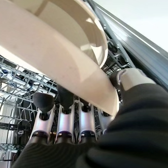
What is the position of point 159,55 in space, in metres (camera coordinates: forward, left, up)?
(0.205, -0.130, 0.049)

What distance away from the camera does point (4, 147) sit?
322 mm

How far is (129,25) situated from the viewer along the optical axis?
26.7cm

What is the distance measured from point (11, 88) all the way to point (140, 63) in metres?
0.325

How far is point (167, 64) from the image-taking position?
7.57 inches

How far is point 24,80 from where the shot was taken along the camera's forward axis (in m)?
0.298

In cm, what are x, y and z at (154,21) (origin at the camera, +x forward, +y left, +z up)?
(22.4, -13.2, 11.7)

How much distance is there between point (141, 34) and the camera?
0.242m

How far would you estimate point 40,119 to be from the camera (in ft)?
0.304

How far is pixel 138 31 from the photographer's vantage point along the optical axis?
249 millimetres

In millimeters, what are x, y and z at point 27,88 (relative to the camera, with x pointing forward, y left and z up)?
(315, 162, -13)

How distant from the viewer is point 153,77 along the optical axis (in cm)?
20.6

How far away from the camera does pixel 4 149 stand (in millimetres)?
318
